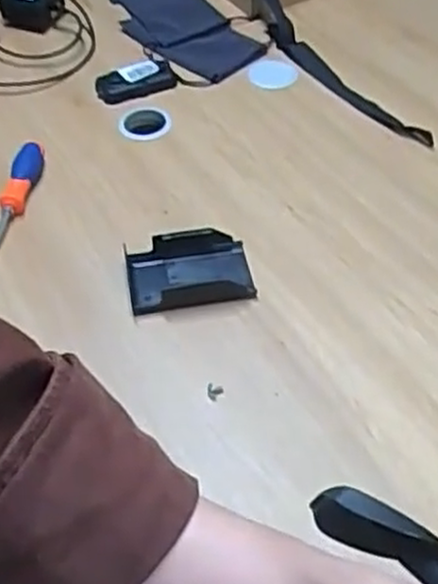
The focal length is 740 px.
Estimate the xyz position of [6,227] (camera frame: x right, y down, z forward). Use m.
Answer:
(-0.250, -0.076, 0.863)

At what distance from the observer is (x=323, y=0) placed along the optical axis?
120.1 centimetres

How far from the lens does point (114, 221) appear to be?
2.837ft

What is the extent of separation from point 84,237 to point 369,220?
327 mm

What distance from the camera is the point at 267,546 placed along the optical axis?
361mm

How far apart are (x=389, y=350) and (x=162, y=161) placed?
1.274ft

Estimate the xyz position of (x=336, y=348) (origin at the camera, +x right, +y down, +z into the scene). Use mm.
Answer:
(115, 55, 736)

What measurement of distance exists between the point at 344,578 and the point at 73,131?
0.76 meters

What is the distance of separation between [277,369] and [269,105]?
1.442 feet

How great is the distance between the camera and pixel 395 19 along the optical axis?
1.22 m

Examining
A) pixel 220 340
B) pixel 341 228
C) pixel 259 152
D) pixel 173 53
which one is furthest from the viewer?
pixel 173 53

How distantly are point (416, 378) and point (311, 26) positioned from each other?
2.278ft

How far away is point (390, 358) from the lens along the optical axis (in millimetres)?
725

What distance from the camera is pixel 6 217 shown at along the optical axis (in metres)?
0.86

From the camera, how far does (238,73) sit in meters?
1.05

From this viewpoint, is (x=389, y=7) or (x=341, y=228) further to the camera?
(x=389, y=7)

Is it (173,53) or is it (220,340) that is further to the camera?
(173,53)

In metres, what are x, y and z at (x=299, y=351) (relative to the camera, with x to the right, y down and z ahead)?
(0.079, 0.058, 0.732)

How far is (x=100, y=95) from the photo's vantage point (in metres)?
1.02

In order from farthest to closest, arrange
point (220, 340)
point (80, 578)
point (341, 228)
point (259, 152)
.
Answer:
point (259, 152) > point (341, 228) > point (220, 340) > point (80, 578)

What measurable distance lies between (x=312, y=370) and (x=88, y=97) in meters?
0.54

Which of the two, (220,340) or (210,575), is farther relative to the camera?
(220,340)

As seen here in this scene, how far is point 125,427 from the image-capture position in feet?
1.20
